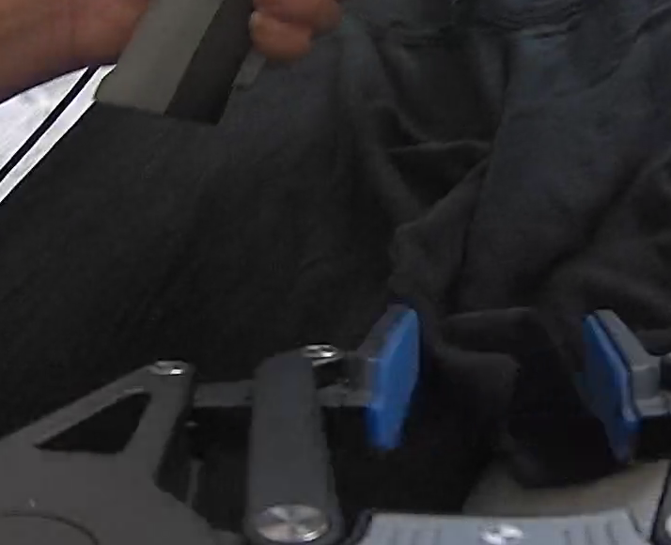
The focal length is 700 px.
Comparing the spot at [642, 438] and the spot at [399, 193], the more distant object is the spot at [399, 193].
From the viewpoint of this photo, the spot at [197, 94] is 22.2 centimetres away.
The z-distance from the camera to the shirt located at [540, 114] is 25.0 centimetres.
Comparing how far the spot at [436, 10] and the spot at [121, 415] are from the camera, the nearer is the spot at [121, 415].
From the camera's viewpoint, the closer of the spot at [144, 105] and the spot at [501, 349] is the spot at [501, 349].
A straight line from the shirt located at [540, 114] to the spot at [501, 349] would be 11.3 centimetres long.
